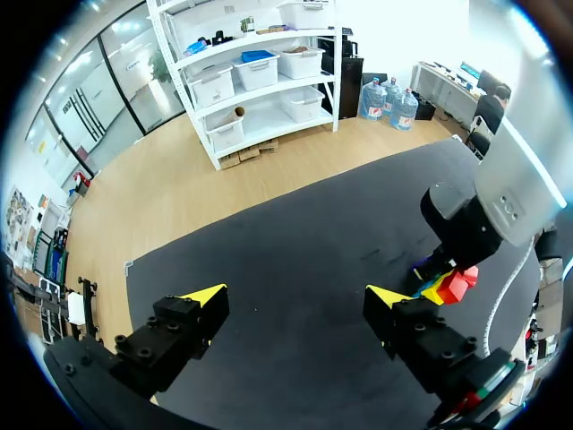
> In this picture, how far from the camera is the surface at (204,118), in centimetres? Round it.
Somewhere near 119 centimetres.
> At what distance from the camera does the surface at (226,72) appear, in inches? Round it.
Somewhere near 33 inches.
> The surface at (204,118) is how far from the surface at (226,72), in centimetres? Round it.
48 centimetres or so.
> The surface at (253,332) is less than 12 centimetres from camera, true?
no
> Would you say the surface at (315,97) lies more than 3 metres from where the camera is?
no
